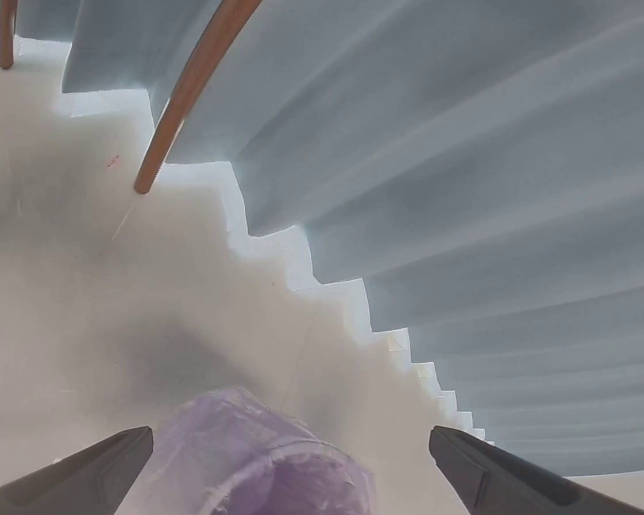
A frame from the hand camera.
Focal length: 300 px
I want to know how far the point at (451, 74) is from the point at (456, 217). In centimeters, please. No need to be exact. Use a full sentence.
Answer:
From the point at (451, 74) to the point at (456, 217) it is 20 centimetres.
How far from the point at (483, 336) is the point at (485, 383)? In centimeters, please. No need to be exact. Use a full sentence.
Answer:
The vector from the point at (485, 383) to the point at (483, 336) has a length of 24 centimetres.
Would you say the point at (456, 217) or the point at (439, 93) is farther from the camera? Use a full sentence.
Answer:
Depth comparison of the point at (456, 217) and the point at (439, 93): the farther is the point at (456, 217).
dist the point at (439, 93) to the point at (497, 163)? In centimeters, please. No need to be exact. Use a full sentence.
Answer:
The distance from the point at (439, 93) to the point at (497, 163) is 15 centimetres.
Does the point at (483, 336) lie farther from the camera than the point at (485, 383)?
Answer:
no
